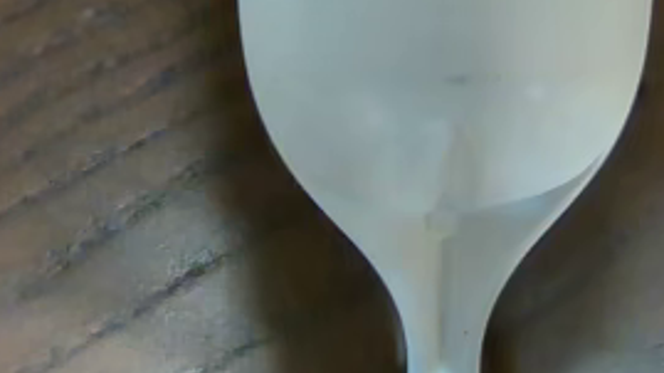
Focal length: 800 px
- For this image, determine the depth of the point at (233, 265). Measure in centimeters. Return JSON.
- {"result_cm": 8.9}
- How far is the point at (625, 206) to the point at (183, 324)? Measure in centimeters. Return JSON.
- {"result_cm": 5.0}
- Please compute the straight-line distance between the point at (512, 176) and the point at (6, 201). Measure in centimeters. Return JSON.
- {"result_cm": 5.4}
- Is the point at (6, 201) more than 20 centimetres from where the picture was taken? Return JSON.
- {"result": false}
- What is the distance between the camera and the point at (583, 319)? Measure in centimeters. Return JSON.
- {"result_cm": 8.5}
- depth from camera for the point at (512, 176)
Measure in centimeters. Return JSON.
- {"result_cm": 7.8}
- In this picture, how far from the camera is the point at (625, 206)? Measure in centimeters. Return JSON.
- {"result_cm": 7.9}
